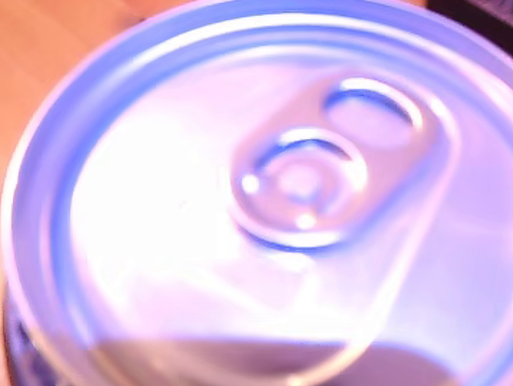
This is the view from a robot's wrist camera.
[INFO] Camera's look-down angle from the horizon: 50 deg
